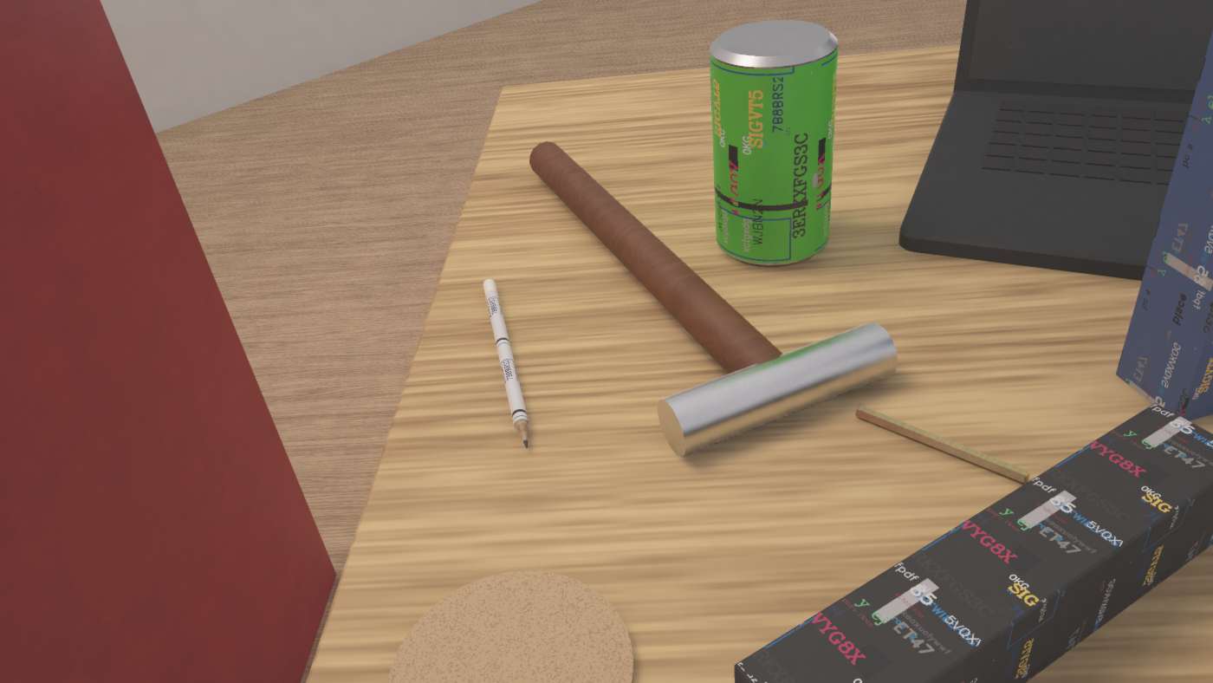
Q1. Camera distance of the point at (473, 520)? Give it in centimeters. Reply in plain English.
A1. Depth: 38.5 cm.

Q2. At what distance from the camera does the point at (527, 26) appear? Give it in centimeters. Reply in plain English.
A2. Maybe 316.8 cm.

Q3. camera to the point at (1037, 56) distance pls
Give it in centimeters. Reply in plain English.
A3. That's 64.2 cm.

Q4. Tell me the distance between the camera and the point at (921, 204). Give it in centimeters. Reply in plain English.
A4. I'd say 53.9 cm.

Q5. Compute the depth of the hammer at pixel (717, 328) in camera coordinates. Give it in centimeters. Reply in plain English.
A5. 43.9 cm, roughly.

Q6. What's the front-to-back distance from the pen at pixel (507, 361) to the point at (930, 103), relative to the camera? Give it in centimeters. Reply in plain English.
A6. 22.5 cm, approximately.

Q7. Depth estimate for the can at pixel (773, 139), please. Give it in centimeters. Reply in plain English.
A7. Estimated at 47.3 cm.

